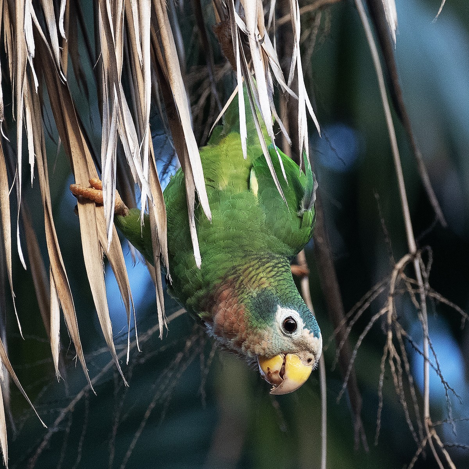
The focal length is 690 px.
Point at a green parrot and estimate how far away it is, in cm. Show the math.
Position in the image: (242, 251)
Edges: (216, 127), (281, 392)
Span in pixels = √((281 − 216)² + (392 − 127)²) = 273 px
True span ≈ 21.0 cm
Distance = focal length × true span / span in pixels = 690 × 21.0 / 273 = 53.1 cm
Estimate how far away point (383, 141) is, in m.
0.76
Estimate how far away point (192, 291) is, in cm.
53.3
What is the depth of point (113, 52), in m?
0.44
